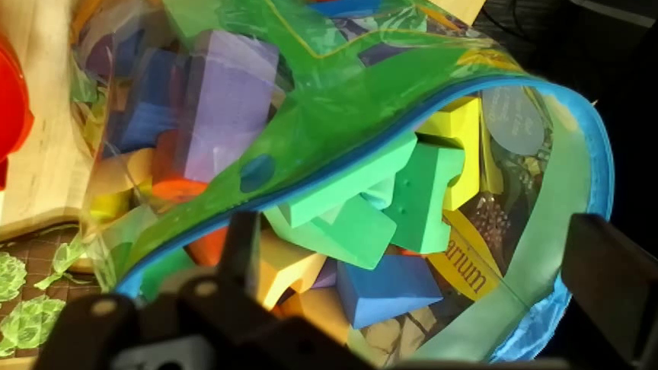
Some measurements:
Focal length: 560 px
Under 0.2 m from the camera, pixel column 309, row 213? Nope
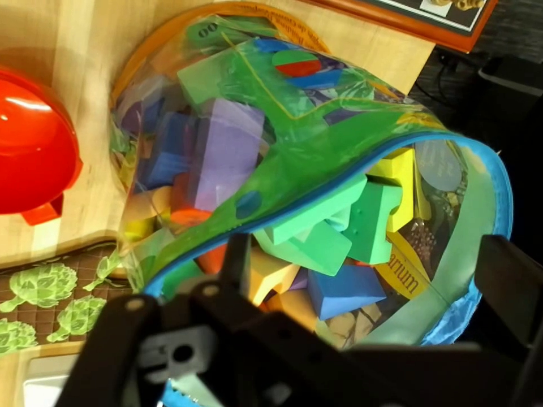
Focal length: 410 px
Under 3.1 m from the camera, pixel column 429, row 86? Yep
